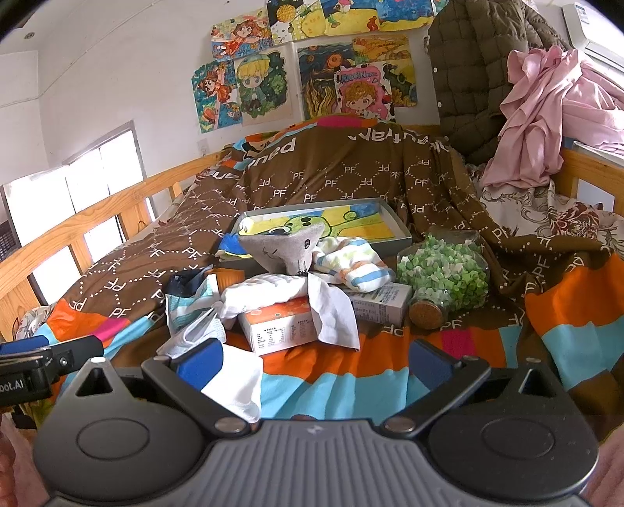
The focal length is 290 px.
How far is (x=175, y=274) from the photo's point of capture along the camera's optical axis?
0.436 metres

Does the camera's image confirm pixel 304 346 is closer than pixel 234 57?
Yes

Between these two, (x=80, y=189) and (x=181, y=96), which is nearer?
(x=181, y=96)

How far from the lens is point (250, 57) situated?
1102 millimetres

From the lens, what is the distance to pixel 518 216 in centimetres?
46.4

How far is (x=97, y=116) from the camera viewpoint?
52.53 inches

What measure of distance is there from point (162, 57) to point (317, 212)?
1425 mm

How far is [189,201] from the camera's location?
31.20 inches

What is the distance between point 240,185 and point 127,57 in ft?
4.663

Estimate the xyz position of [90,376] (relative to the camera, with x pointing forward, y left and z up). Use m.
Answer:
(0.063, 0.068, -0.032)

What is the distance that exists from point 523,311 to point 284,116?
1.301 metres

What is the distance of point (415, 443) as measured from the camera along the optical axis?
0.050 m

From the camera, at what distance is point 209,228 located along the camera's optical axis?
0.616 metres

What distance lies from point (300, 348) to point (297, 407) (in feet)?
0.324

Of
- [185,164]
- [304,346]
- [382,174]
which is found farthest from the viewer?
[185,164]

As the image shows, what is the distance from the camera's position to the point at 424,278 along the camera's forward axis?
0.379 meters

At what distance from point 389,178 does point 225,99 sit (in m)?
1.018

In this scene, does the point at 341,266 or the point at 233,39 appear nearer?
the point at 341,266

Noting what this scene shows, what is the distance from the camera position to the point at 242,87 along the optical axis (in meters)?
1.187

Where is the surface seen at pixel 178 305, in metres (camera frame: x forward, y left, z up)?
(0.358, 0.184, -0.046)

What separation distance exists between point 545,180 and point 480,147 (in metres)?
0.368

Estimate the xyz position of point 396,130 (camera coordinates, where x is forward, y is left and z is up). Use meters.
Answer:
(0.853, -0.267, 0.466)

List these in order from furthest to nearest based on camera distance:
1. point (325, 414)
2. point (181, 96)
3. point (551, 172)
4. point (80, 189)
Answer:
point (80, 189), point (181, 96), point (551, 172), point (325, 414)
